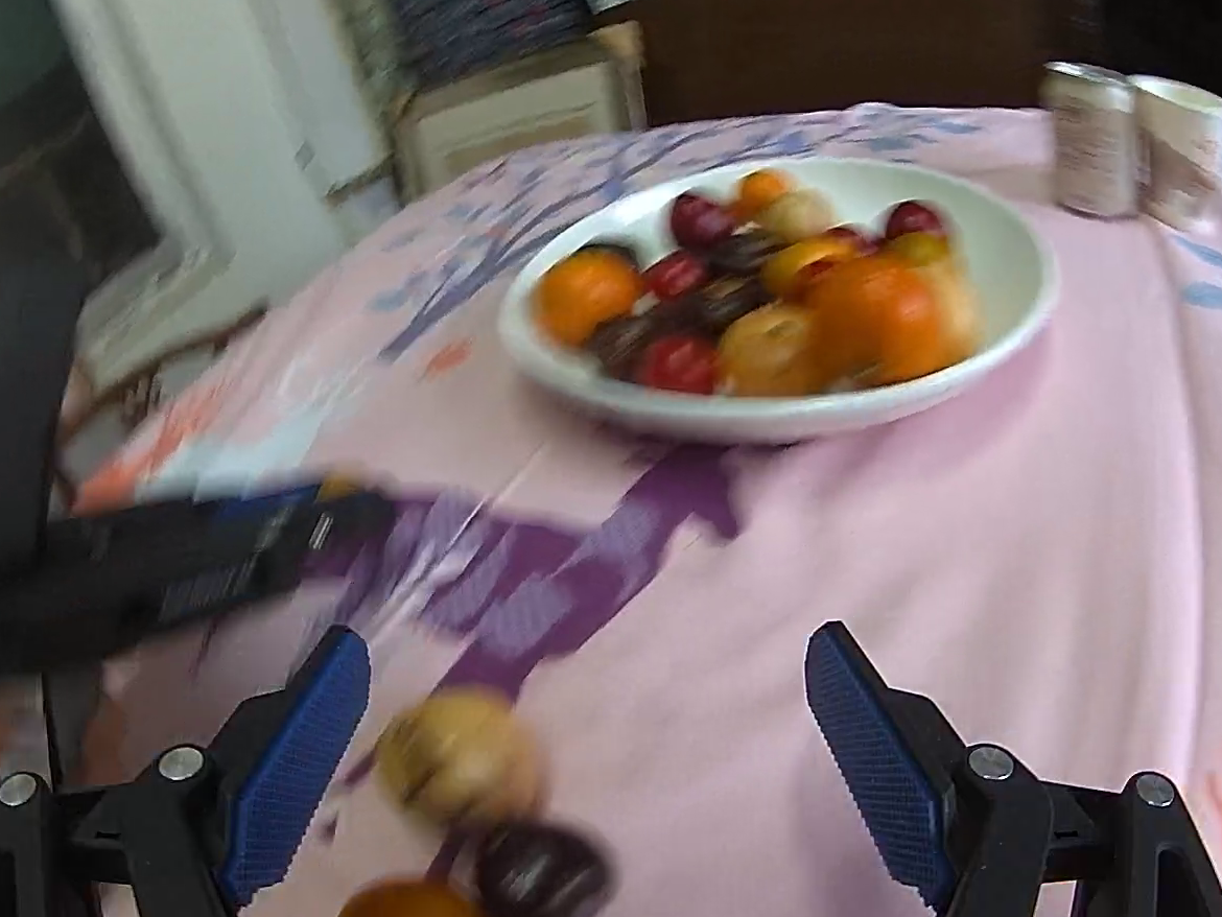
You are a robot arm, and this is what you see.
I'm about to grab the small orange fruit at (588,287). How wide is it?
50 mm

